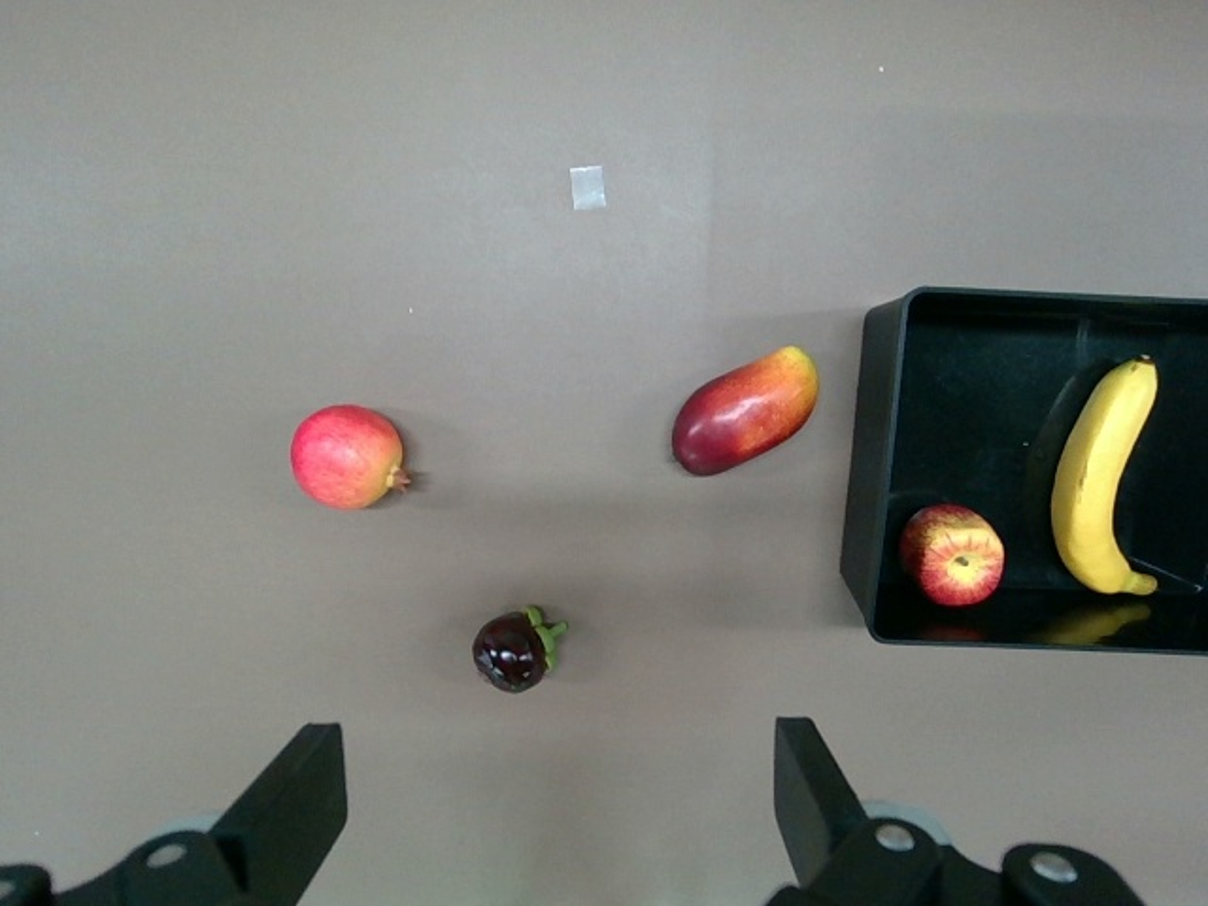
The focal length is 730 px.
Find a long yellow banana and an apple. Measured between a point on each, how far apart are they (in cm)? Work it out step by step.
Long yellow banana: at (1114, 416), depth ~ 53.5 cm
Apple: at (950, 548), depth ~ 52.7 cm
Gap in the image plane ~ 15.9 cm
Depth gap = 53.5 - 52.7 = 0.8 cm
Distance = sqrt(gap in the image plane**2 + depth gap**2) = sqrt(15.9**2 + 0.8**2) = 15.9 cm
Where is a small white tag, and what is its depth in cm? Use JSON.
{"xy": [586, 178], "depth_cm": 54.0}
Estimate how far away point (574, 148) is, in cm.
53.6
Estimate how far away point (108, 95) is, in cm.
53.0
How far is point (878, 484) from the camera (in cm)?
49.7
